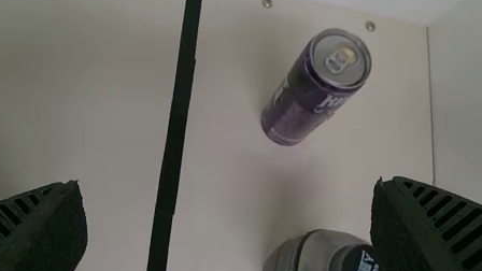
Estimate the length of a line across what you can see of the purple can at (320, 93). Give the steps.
Physical size ≈ 5.3 cm
Opposite edges: (289, 71), (339, 106)
Size in pixels = sqrt((339 - 289)^2 + (106 - 71)^2) = 61 px
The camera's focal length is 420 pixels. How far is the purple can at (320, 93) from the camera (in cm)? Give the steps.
Distance from the camera = focal length * physical size / size in pixels = 420 * 5.3 / 61 = 36.5 cm
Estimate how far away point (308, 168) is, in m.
0.476
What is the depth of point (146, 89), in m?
0.453
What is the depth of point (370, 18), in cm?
55.3
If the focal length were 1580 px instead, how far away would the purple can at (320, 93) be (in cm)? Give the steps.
Distance from the camera = focal length * physical size / size in pixels = 1580 * 5.3 / 61 = 137.3 cm
